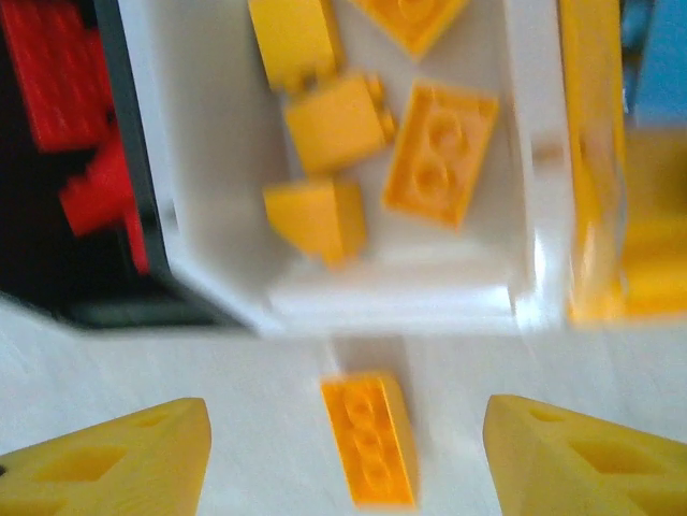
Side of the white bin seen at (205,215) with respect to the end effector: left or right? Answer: Left
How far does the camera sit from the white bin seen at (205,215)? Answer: About 152 millimeters
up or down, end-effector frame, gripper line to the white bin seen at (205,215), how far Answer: Up 20 millimeters
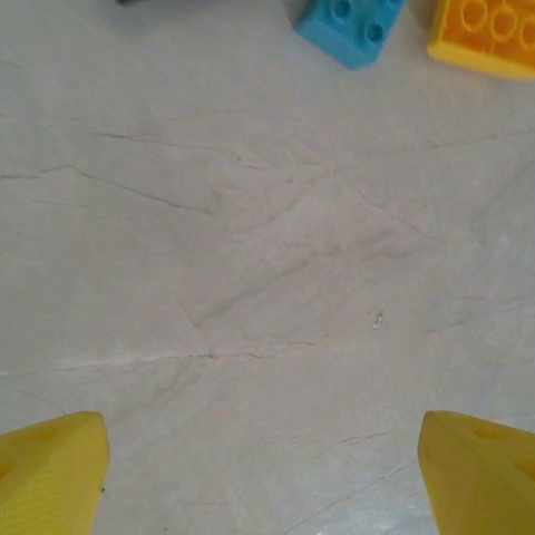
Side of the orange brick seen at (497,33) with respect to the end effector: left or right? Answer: Right
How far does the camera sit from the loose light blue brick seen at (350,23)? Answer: About 166 millimeters
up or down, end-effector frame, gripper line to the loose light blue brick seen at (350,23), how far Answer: Up 84 millimeters
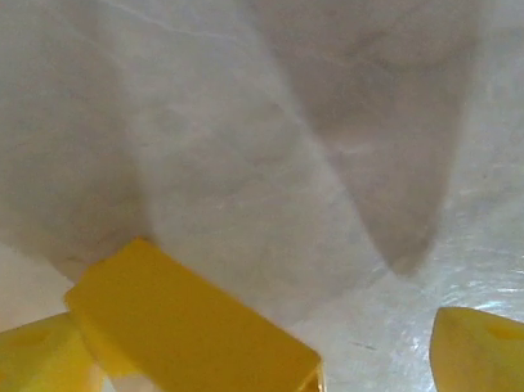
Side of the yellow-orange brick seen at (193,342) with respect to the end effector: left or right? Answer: Left
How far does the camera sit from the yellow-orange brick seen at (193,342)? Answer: About 74 millimeters
